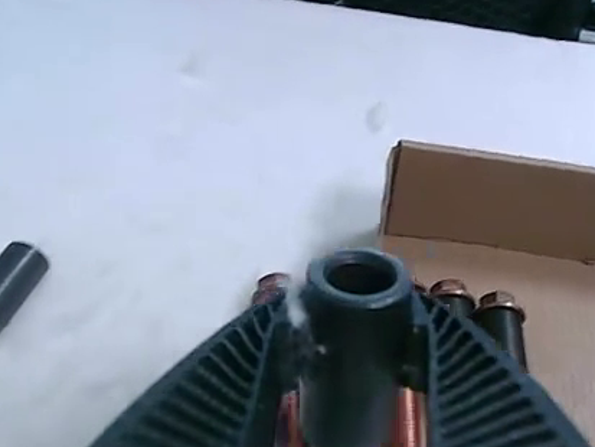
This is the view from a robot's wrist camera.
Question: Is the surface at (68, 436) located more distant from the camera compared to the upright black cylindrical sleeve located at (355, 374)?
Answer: Yes.

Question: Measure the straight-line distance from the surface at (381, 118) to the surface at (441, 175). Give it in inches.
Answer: 4.1

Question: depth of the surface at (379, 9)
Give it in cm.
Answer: 65.0

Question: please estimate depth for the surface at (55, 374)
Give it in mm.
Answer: 244

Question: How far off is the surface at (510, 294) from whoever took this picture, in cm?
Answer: 24.8

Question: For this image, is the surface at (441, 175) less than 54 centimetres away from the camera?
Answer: Yes.

